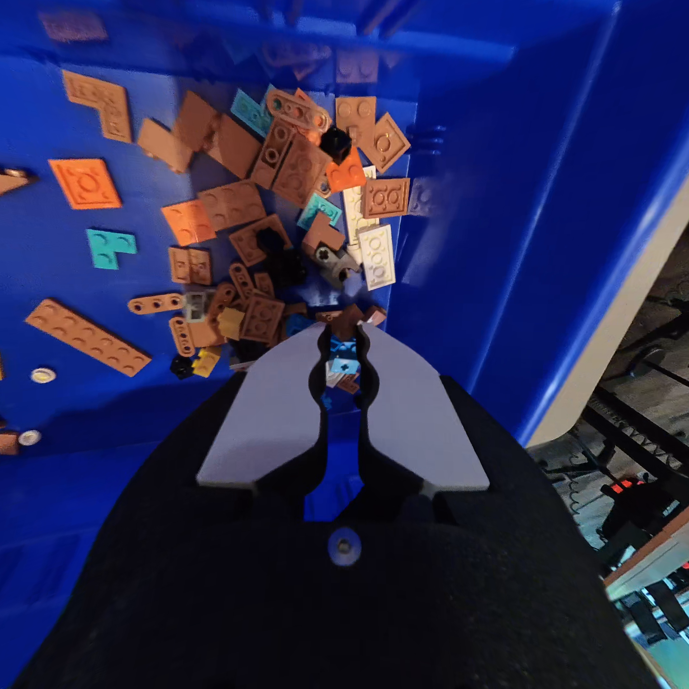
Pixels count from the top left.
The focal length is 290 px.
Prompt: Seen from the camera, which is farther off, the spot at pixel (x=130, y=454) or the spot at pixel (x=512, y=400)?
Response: the spot at pixel (x=130, y=454)

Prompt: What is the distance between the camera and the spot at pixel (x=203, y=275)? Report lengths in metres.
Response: 0.138m

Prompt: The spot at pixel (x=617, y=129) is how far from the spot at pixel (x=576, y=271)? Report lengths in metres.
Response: 0.030m

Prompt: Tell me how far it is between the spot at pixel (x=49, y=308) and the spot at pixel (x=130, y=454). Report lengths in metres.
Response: 0.096m

